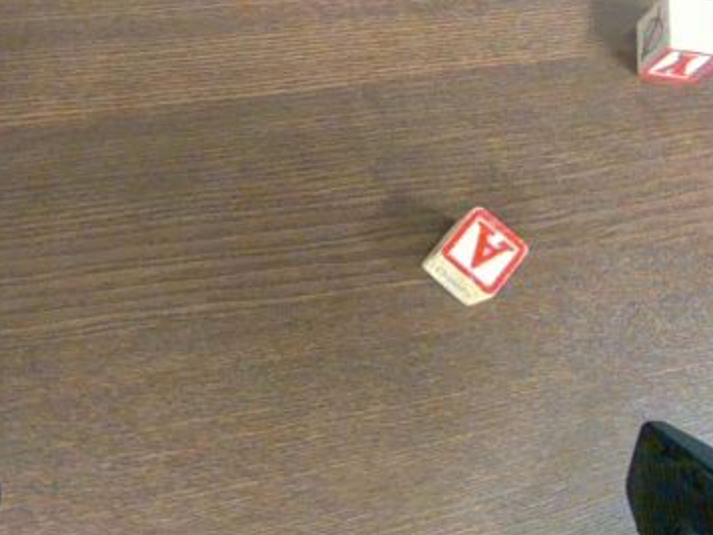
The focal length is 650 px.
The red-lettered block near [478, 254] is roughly 32 mm across.
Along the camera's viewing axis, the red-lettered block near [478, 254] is 280 mm out.
